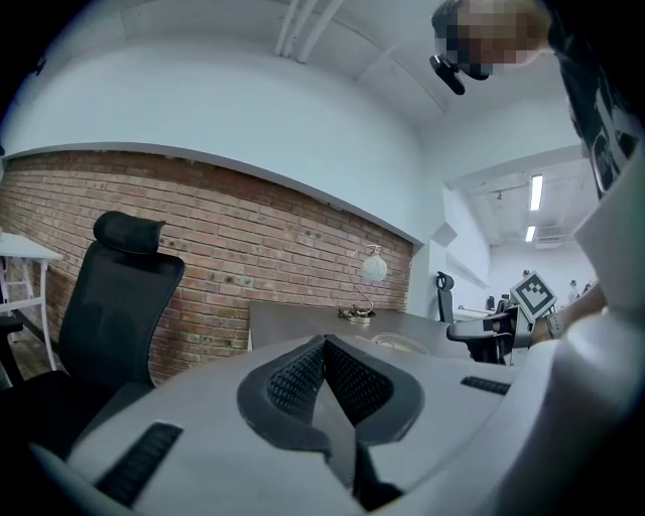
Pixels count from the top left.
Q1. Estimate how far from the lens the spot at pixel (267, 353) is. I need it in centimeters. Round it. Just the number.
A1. 8

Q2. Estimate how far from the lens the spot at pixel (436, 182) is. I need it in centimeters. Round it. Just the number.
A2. 131

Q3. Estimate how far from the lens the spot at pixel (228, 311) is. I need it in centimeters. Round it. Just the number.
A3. 70

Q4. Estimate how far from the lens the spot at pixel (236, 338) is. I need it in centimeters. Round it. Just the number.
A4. 71

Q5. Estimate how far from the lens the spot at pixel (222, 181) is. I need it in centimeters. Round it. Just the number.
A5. 71

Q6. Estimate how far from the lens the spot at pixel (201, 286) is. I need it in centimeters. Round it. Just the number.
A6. 65

